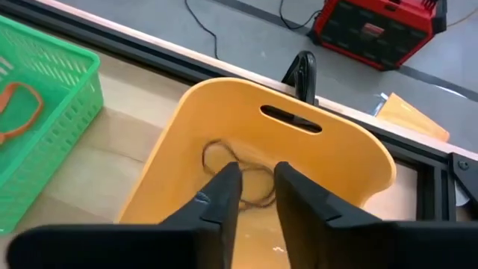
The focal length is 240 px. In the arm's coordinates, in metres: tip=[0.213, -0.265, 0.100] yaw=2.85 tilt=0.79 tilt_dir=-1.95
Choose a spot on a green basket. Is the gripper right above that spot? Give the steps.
Green basket: pixel (43, 63)
Going straight down, the gripper lands at: (238, 205)
Gap right in the image ≈ -0.173 m
Gap up in the image ≈ 0.112 m
Image right, in the arm's axes = (cos(yaw), sin(yaw)) = (cos(2.85), sin(2.85)) = (-0.958, 0.287)
Image up, in the arm's axes = (-sin(yaw), cos(yaw)) = (-0.287, -0.958)
Move = gap right × image right + gap up × image up = -0.173 × (-0.958, 0.287) + 0.112 × (-0.287, -0.958) = (0.134, -0.157) m
Goal = tip + move = (0.213, -0.265) + (0.134, -0.157) = (0.347, -0.422) m
Length of the move = √(0.134² + (-0.157)²) = 0.206 m
Lined up (within 0.02 m)? 0.206 ≥ 0.02, so no
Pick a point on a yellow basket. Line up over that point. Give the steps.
Yellow basket: pixel (339, 156)
Going straight down, the gripper lands at: (238, 205)
Gap right in the image ≈ 0.070 m
Gap up in the image ≈ 0.029 m
Image right, in the arm's axes = (cos(yaw), sin(yaw)) = (cos(2.85), sin(2.85)) = (-0.958, 0.287)
Image up, in the arm's axes = (-sin(yaw), cos(yaw)) = (-0.287, -0.958)
Move = gap right × image right + gap up × image up = 0.070 × (-0.958, 0.287) + 0.029 × (-0.287, -0.958) = (-0.075, -0.008) m
Goal = tip + move = (0.213, -0.265) + (-0.075, -0.008) = (0.138, -0.273) m
Length of the move = √((-0.075)² + (-0.008)²) = 0.075 m
Lined up to begin with (within 0.02 m)? 0.075 ≥ 0.02, so no
